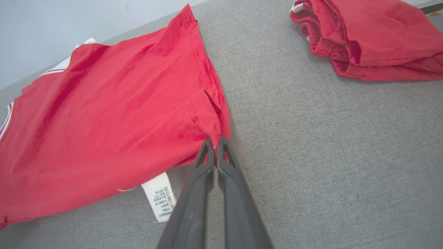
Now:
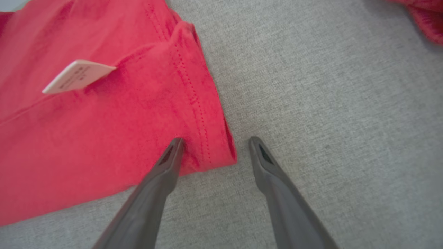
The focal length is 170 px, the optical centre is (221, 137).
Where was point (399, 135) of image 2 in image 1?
[316, 119]
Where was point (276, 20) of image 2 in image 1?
[259, 63]
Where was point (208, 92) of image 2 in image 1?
[220, 94]
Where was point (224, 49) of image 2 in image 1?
[231, 75]
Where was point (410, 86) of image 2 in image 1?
[325, 96]
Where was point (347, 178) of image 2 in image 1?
[287, 138]
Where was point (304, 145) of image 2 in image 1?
[266, 122]
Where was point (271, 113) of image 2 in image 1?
[251, 106]
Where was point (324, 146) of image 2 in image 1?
[276, 123]
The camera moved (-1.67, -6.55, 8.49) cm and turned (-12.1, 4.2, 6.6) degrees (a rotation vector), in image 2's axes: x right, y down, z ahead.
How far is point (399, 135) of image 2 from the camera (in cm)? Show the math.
Same point in image 1: (316, 119)
Lens distortion: too large to triangulate
Estimated depth ≈ 9.0 cm
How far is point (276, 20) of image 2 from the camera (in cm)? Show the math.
Same point in image 1: (259, 63)
Lens distortion: small
Without the rotation = (259, 63) rotated by (12.1, -4.2, -6.6) degrees = (238, 13)
Disparity in x = 238 - 276 = -38 px
Pixels from centre = 238 - 221 = 17 px
Depth = (focal length · move right - pixels from centre · move ahead) / disparity = (170 · (-1.67) - 17 · 8.49) / (-38) = (-283.9 - 144.33) / (-38) = -428.23 / (-38) = 11.3 cm
